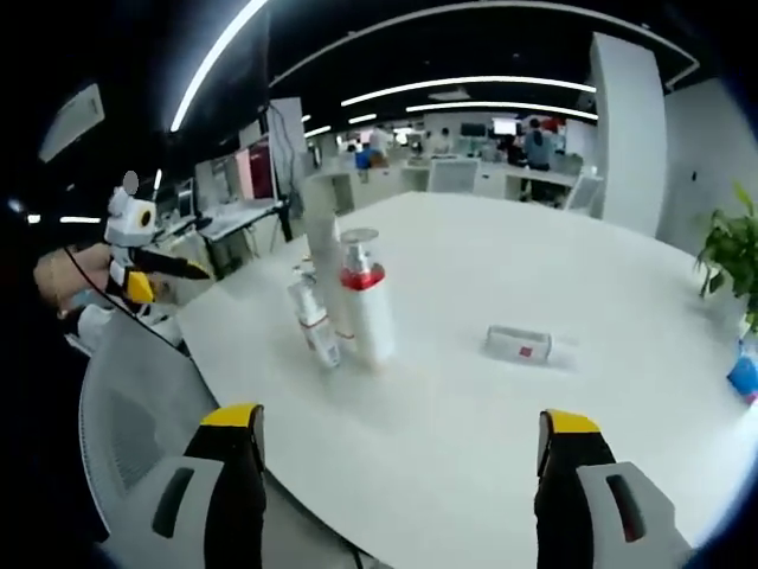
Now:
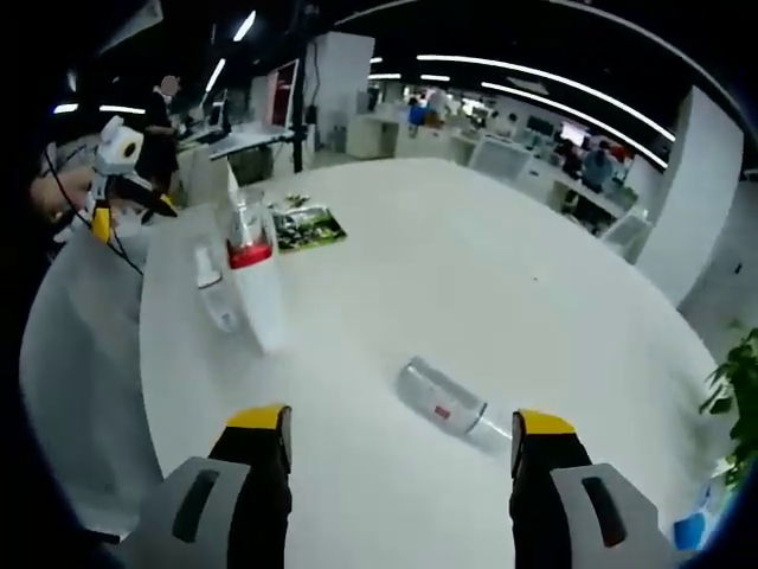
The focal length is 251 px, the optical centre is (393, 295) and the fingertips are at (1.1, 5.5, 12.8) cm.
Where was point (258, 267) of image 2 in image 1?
[378, 286]
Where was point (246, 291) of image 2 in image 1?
[370, 308]
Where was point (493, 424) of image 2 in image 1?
[560, 346]
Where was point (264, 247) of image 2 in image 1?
[379, 270]
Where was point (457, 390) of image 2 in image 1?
[530, 335]
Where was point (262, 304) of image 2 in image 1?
[380, 320]
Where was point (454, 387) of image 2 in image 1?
[527, 334]
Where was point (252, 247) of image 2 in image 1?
[370, 271]
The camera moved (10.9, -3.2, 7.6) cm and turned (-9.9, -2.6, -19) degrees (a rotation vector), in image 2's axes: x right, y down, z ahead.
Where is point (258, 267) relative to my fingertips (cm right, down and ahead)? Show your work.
Match in image 1: (378, 286)
Lens distortion: too large to triangulate
Estimated depth ≈ 16.8 cm
Right of the camera ≈ -10.1 cm
Down from the camera ≈ -2.1 cm
Offset = (right, down, depth) − fingertips = (-10.1, -2.1, 16.8) − (1.1, 5.5, 12.8) = (-11.2, -7.6, 4.0) cm
Between the fingers? no
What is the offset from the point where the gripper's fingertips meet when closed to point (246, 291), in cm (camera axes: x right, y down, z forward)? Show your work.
Match in image 1: (370, 308)
Lens distortion: too large to triangulate
Estimated depth ≈ 17.3 cm
Right of the camera ≈ -11.5 cm
Down from the camera ≈ -0.4 cm
Offset = (right, down, depth) − fingertips = (-11.5, -0.4, 17.3) − (1.1, 5.5, 12.8) = (-12.6, -5.9, 4.5) cm
Between the fingers? no
